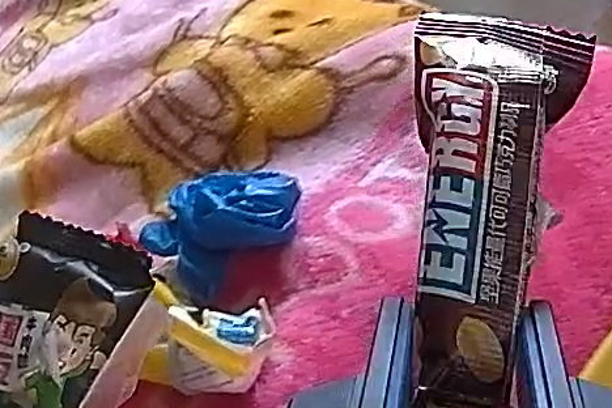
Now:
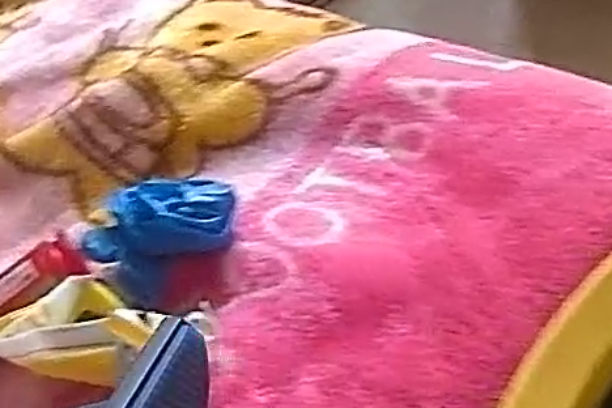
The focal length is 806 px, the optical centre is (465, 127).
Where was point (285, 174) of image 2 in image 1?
[352, 166]
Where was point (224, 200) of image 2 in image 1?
[287, 193]
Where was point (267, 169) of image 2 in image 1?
[334, 161]
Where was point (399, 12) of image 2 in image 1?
out of view
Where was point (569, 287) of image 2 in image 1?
out of view
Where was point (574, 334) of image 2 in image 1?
out of view
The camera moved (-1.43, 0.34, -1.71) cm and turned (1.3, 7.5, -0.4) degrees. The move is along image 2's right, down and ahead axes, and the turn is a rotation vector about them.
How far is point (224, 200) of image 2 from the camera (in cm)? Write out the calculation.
Match in image 1: (287, 193)
Lens distortion: too large to triangulate
Estimated depth ~ 33.9 cm
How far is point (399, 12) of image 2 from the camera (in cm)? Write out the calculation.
Match in image 1: out of view, so can't triangulate
Estimated depth ~ 142.1 cm
